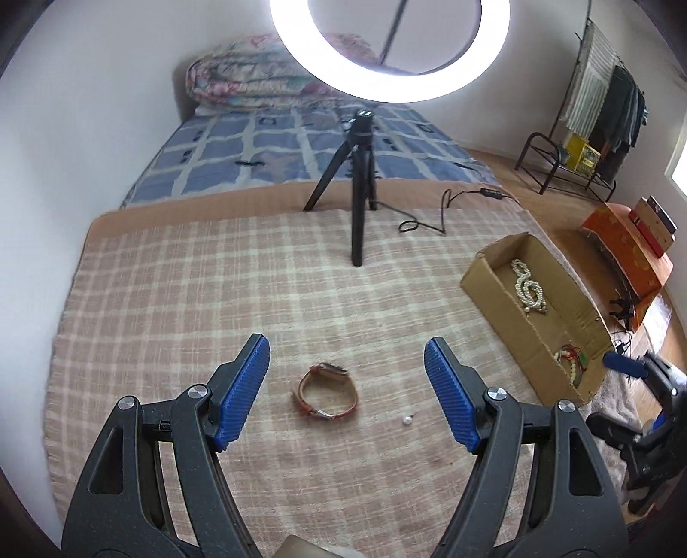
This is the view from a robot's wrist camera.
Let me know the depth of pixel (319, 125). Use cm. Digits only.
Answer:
75.7
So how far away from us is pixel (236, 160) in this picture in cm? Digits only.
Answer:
55.0
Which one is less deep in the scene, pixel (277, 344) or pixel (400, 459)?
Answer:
pixel (400, 459)
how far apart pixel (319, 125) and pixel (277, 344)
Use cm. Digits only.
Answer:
73.0
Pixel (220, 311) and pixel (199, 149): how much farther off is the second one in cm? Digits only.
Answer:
31.4
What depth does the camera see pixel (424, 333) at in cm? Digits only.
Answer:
30.5
